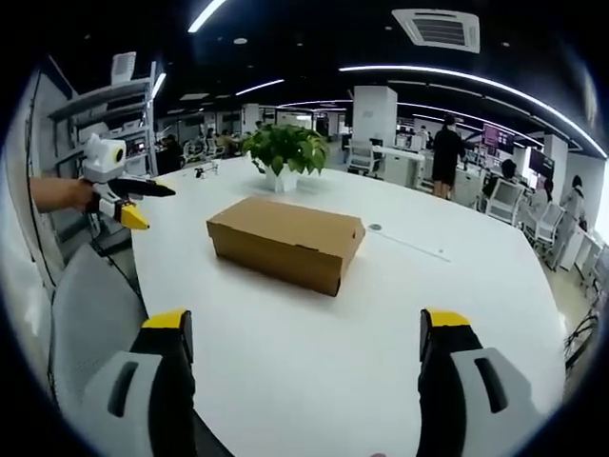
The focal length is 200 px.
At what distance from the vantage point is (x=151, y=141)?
1.527m

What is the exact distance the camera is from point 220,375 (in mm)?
194

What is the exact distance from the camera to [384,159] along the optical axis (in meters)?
3.115

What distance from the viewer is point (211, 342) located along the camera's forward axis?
24.1cm

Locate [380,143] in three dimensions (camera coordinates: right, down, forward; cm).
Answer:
(204.8, -222.9, 488.9)

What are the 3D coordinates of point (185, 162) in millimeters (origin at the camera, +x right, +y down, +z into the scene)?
(-3313, -1730, 4640)

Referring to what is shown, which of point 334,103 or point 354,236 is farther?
point 334,103

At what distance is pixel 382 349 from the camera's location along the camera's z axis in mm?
236

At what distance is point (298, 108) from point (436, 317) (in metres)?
6.766

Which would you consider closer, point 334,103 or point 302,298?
point 302,298

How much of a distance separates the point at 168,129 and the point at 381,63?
6.333 meters

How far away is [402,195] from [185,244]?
0.906 metres

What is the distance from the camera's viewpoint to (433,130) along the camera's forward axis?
4.994 m

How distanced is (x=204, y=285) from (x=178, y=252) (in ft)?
0.527

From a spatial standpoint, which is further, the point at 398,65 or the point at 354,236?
the point at 398,65

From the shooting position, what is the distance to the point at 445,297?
1.023ft

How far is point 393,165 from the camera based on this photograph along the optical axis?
2.876 metres

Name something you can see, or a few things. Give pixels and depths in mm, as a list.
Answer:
- table (381,324): 280 mm
